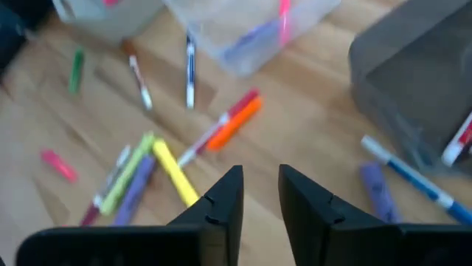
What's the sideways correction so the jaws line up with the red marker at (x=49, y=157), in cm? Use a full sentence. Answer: The side offset from the fingertips to the red marker at (x=49, y=157) works out to 31.8 cm left.
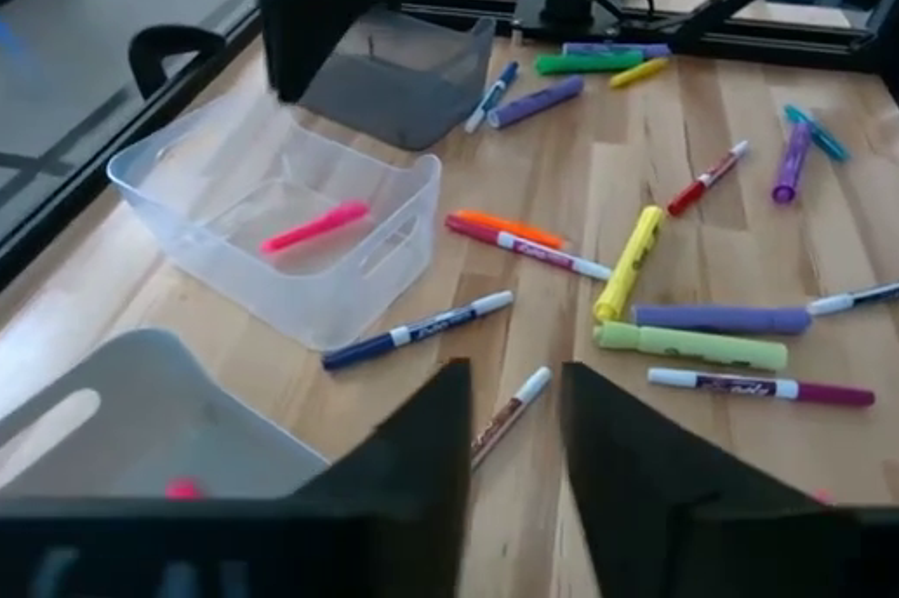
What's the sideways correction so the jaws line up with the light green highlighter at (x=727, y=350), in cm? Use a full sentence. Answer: The side offset from the fingertips to the light green highlighter at (x=727, y=350) works out to 15.0 cm right.
